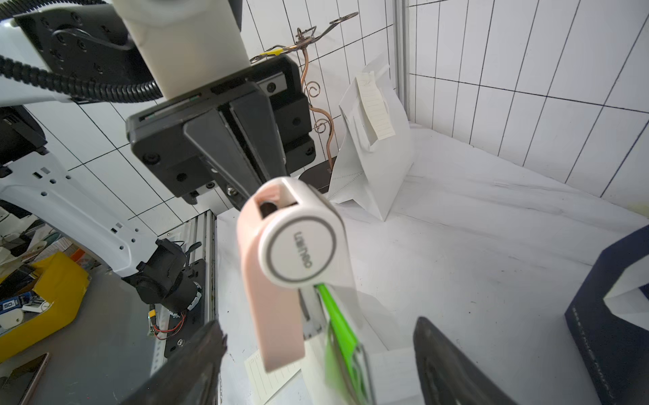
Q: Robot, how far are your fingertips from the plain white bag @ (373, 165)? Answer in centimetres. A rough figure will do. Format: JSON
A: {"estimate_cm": 38}
